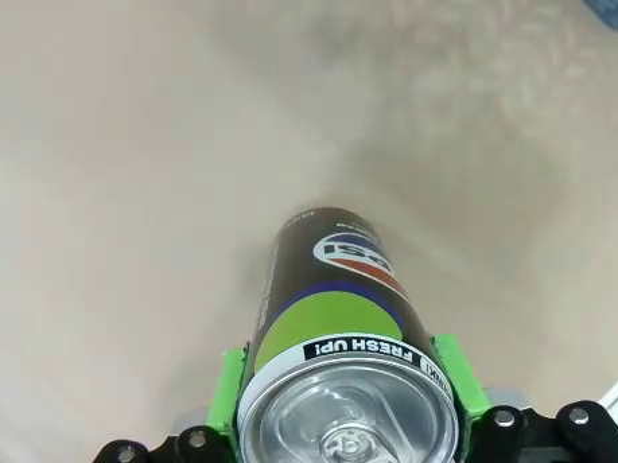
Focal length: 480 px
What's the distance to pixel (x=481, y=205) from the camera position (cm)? 23.6
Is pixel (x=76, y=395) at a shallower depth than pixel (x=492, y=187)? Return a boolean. False
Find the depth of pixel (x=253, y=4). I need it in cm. 22.6
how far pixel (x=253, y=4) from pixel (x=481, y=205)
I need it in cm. 15.4
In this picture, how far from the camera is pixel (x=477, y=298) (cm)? 24.7
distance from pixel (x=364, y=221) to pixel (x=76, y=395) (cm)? 22.2
